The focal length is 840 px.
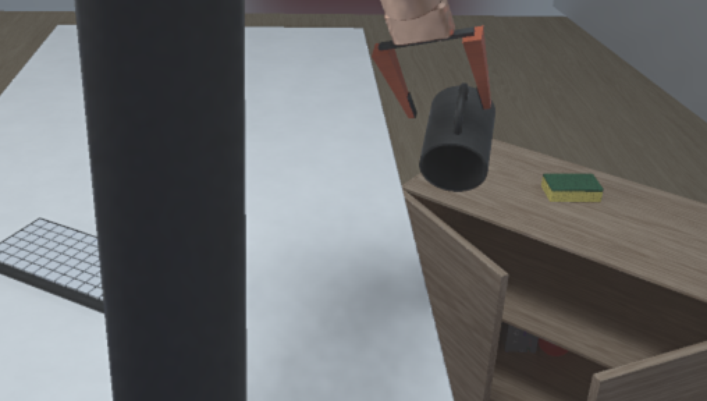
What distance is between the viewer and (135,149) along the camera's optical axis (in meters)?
0.405

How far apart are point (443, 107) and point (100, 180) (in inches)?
24.42

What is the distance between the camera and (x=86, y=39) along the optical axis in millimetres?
390

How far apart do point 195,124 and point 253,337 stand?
683 millimetres

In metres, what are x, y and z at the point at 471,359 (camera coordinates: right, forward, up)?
(0.193, 1.421, -0.262)

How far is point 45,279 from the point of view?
111.1 centimetres

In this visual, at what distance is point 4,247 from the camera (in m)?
1.167

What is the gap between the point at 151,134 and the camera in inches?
15.71

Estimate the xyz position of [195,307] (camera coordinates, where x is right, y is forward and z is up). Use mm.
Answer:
(-86, 454, -58)

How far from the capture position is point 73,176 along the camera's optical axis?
1.394m

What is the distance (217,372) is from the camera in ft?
1.593

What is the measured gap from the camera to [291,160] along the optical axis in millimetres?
1482

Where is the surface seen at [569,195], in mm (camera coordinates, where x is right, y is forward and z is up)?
(376, 1498, 10)

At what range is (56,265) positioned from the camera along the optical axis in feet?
3.724
